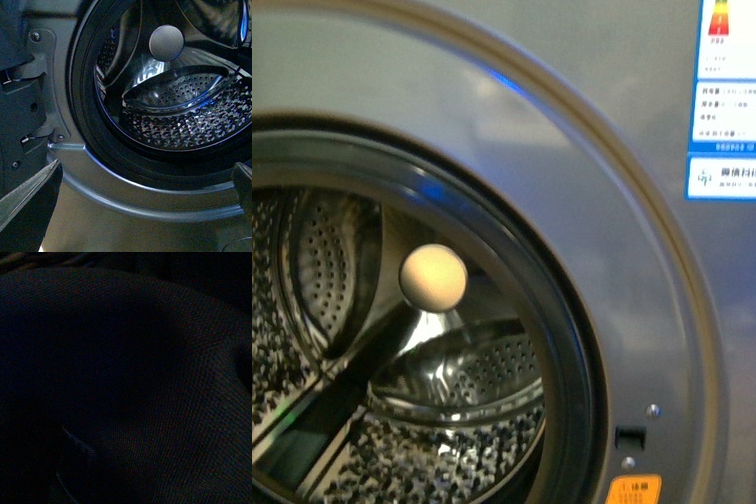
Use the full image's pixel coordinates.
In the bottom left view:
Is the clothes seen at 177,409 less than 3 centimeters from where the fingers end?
No

